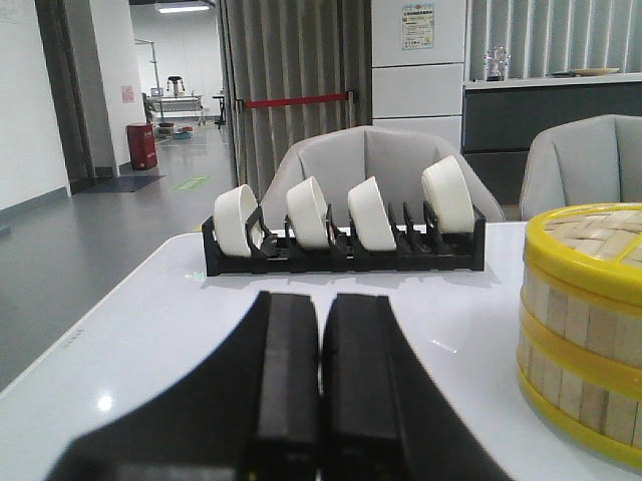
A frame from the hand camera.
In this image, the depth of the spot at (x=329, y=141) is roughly 107 cm.
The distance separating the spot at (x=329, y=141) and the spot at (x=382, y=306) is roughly 98 cm.
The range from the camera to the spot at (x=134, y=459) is 6 cm.
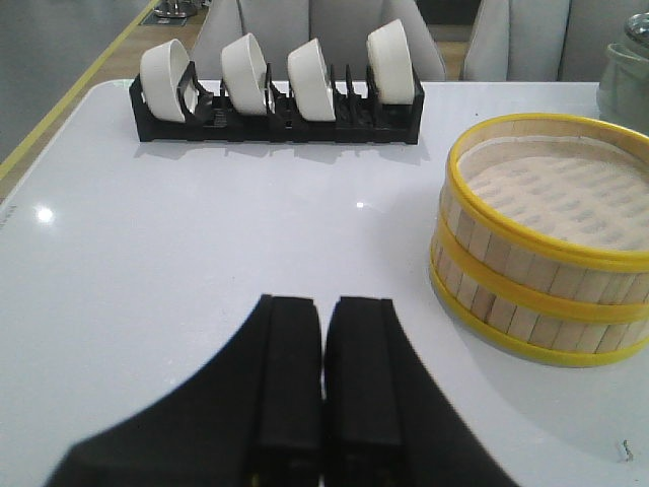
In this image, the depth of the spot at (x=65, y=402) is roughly 39 cm.
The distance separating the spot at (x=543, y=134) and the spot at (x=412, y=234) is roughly 17 cm.
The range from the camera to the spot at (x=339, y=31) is 100 cm.
